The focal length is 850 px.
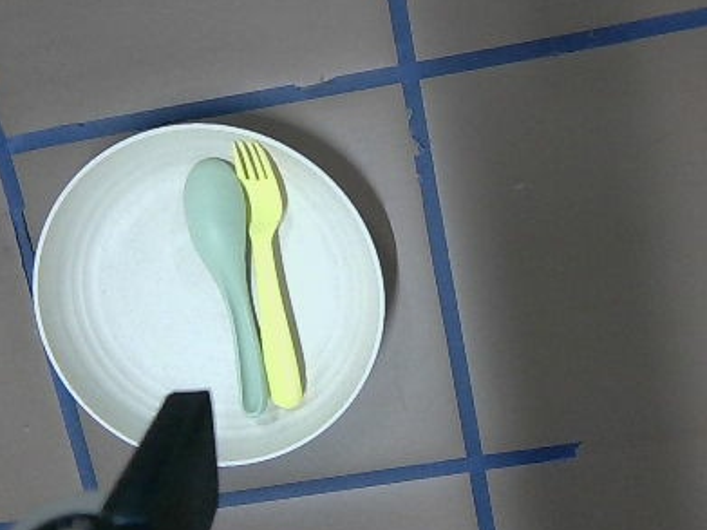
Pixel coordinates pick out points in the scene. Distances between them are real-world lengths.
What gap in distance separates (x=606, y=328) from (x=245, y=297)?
0.207m

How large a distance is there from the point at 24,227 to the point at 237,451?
18.0 centimetres

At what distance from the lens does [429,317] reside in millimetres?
495

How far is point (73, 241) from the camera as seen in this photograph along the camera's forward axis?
0.491 metres

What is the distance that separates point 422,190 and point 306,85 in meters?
0.087

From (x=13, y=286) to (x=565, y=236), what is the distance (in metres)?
0.323

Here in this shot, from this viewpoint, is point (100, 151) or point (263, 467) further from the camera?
point (263, 467)

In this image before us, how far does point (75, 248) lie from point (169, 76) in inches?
4.43

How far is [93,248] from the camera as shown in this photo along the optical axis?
499mm

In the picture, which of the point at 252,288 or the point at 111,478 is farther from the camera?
the point at 111,478

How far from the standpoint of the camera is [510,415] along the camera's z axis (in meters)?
0.504

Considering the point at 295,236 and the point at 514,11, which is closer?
the point at 514,11

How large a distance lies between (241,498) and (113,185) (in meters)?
0.208

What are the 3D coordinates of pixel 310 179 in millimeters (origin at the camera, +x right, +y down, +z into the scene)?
(-24, -47, 469)

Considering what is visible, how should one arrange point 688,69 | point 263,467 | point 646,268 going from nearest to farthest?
1. point 688,69
2. point 646,268
3. point 263,467

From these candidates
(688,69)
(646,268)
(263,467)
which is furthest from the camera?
(263,467)

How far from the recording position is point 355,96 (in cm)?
46.3

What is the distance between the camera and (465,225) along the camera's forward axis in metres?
0.476

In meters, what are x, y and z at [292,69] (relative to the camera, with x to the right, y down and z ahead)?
(-0.034, -0.108, 0.463)

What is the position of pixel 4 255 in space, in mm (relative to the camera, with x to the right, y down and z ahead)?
(-204, -6, 509)

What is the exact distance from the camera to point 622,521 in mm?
515

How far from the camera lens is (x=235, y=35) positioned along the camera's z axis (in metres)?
0.460

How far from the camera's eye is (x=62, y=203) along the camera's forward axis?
0.473m
